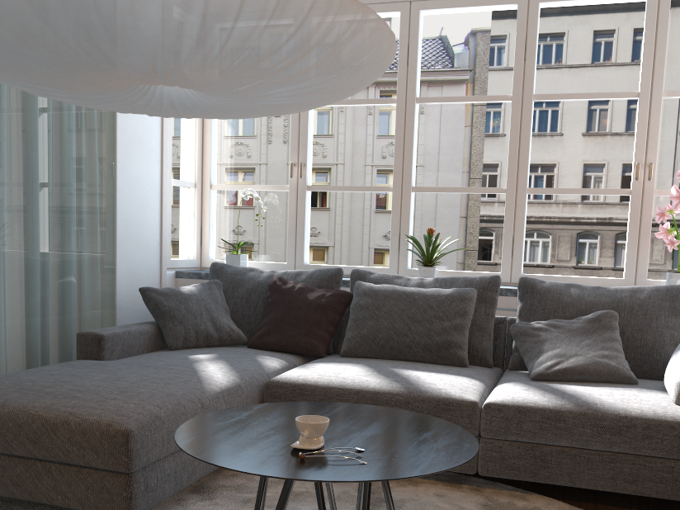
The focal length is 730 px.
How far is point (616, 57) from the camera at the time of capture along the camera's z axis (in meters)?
55.0

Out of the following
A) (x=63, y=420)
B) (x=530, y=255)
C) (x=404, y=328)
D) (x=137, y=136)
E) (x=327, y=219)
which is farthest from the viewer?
(x=327, y=219)

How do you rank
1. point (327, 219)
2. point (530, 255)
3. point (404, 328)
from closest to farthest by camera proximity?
point (404, 328) → point (530, 255) → point (327, 219)

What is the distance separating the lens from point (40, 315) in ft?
11.5

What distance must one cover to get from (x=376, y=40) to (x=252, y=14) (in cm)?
44

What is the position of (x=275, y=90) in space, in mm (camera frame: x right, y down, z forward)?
(-195, -492, 2265)

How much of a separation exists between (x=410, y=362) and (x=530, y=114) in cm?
170

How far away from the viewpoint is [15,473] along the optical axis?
7.90 feet

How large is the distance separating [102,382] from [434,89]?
5978 centimetres

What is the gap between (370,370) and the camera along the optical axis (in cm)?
334

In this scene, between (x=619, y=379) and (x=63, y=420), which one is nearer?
(x=63, y=420)

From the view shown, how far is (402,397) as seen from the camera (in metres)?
2.99

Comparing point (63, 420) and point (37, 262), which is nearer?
point (63, 420)

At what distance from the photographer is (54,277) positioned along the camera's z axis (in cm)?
362

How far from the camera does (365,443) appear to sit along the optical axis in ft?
6.33

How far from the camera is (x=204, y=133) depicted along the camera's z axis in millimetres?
4976

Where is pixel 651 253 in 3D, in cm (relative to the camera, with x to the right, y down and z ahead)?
(2264, -6, 5326)

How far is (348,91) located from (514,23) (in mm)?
60147

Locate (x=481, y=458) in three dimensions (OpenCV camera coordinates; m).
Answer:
(0.57, 0.82, 2.89)

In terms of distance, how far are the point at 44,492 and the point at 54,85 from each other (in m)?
1.31

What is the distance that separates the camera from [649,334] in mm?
3433

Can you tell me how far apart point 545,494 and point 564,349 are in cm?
69

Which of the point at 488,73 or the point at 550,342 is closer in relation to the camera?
the point at 550,342
